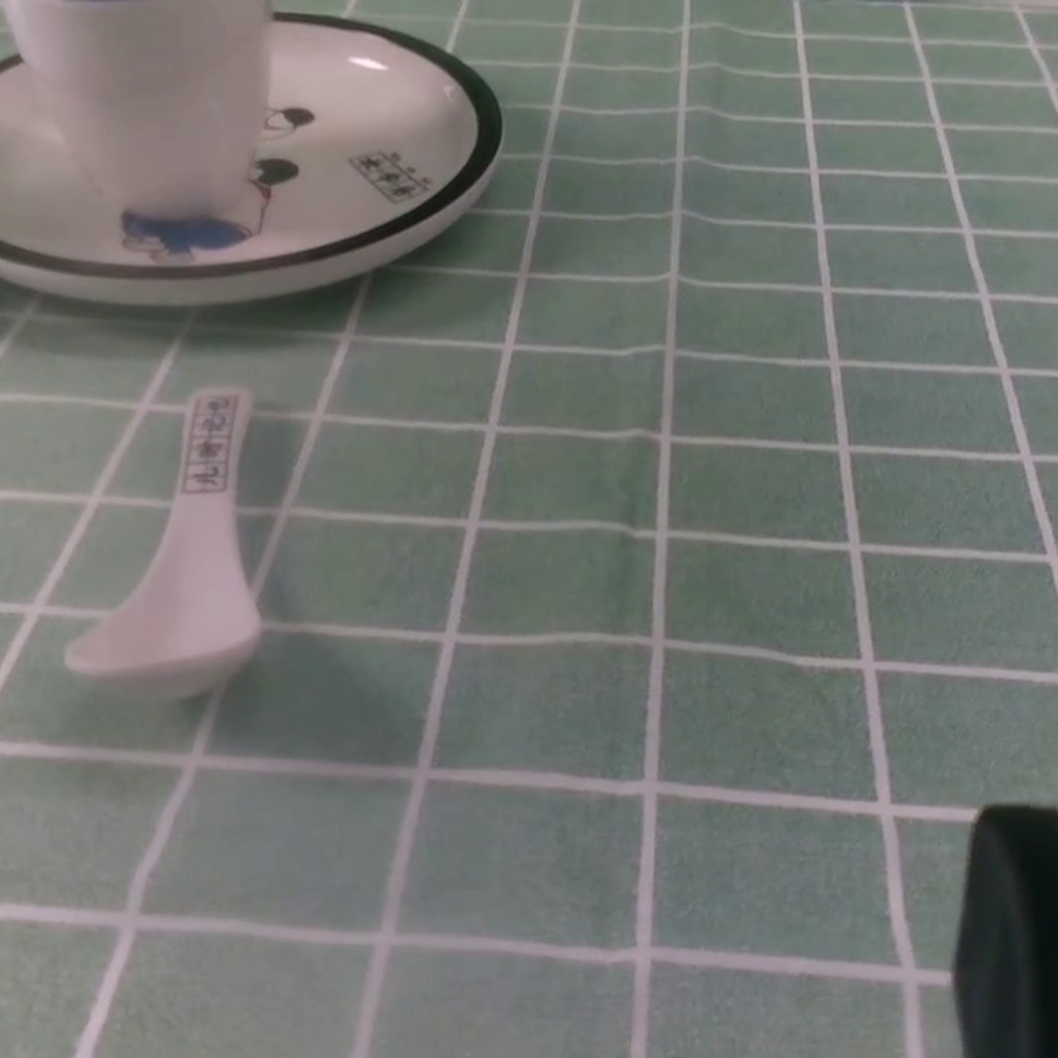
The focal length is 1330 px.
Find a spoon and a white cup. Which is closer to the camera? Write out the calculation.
Spoon: at (179, 635), depth: about 27.9 cm
White cup: at (146, 68), depth: about 38.2 cm
Comparison: 27.9 < 38.2
Answer: spoon
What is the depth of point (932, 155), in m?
0.480
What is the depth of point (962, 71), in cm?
53.3
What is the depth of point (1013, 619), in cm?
31.0
